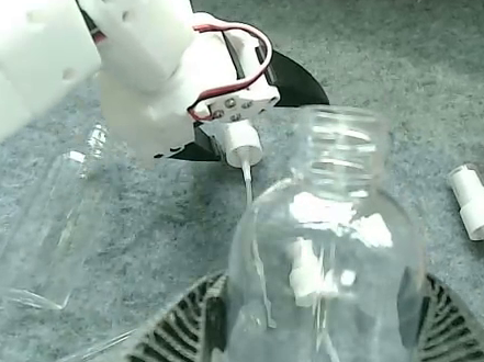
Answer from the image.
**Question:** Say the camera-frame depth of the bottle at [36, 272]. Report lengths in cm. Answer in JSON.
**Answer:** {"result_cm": 29}

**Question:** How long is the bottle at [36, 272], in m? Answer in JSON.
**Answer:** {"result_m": 0.12}

